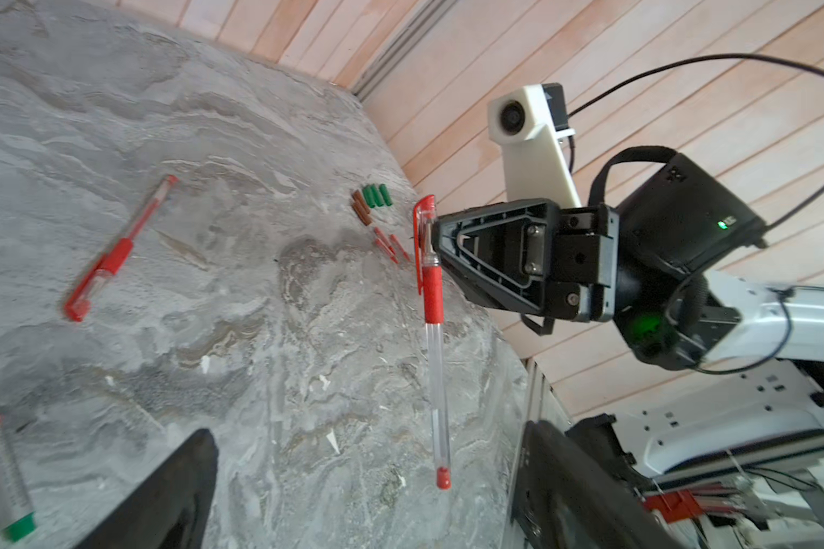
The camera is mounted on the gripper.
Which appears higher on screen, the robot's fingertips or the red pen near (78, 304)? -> the red pen near (78, 304)
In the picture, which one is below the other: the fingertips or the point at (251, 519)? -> the point at (251, 519)
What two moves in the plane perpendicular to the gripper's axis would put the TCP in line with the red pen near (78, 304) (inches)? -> left: 7.2 in and down: 2.0 in
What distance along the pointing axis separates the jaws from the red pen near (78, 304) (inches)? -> 5.0 in
